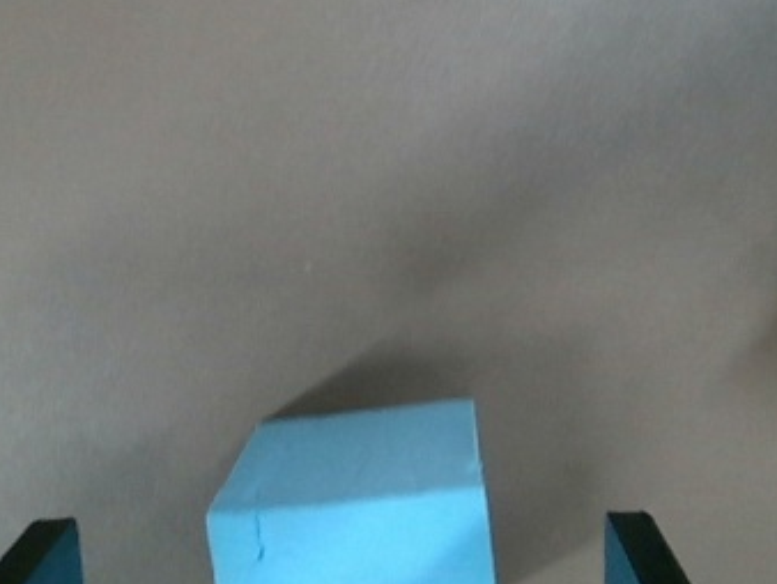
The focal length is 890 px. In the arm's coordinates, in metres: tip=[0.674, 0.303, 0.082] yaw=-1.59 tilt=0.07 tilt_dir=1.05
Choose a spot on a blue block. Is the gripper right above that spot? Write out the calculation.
Blue block: at (348, 518)
Spot straight below the gripper: (380, 395)
Gap right in the picture ≈ -0.003 m
Gap up in the picture ≈ -0.013 m
Picture right, in the arm's axes = (cos(yaw), sin(yaw)) = (cos(-1.59), sin(-1.59)) = (-0.019, -1.000)
Picture up, in the arm's axes = (-sin(yaw), cos(yaw)) = (1.000, -0.019)
Move = gap right × picture right + gap up × picture up = -0.003 × (-0.019, -1.000) + (-0.013) × (1.000, -0.019) = (-0.013, 0.003) m
New position = tip + move = (0.674, 0.303) + (-0.013, 0.003) = (0.661, 0.306) m
Length of the move = √((-0.013)² + 0.003²) = 0.013 m
Lined up (within 0.02 m)? 0.013 < 0.02, so yes
